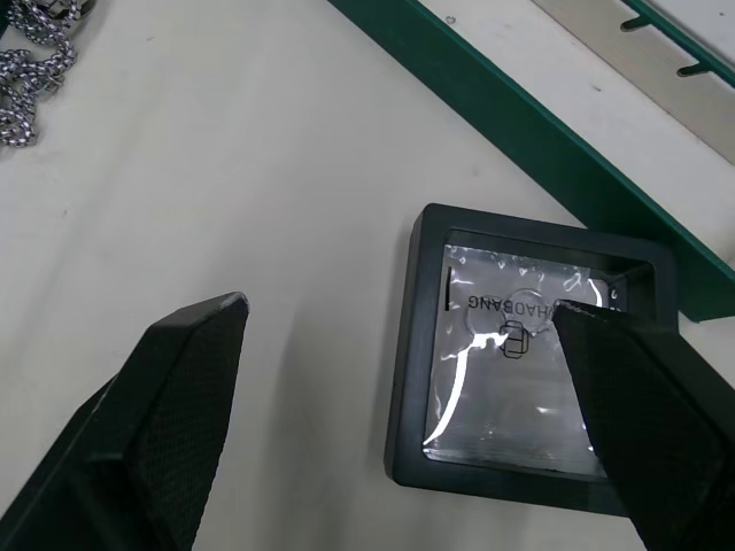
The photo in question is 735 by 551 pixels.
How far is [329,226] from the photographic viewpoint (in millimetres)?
129

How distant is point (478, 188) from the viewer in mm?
135

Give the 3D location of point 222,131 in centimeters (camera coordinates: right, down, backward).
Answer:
(-4.3, -4.3, -13.3)

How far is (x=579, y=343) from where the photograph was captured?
0.09m

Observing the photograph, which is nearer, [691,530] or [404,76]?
[691,530]

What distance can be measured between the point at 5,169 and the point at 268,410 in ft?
0.33

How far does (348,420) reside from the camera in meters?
0.12

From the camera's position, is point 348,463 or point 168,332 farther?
point 348,463

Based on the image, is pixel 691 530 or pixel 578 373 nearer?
pixel 691 530

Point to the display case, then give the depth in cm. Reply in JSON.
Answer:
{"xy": [523, 365], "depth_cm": 12.0}

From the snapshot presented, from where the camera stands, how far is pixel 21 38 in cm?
13.3

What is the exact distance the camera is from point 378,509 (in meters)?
0.11

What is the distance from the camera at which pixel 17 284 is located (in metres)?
0.12

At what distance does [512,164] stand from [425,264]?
52 mm

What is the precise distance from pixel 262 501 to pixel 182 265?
2.54 inches

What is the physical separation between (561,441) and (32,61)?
0.18 metres

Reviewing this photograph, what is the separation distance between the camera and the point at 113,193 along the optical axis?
0.412 ft

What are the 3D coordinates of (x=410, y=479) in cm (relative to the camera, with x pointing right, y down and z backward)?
(1.0, 4.6, -10.1)
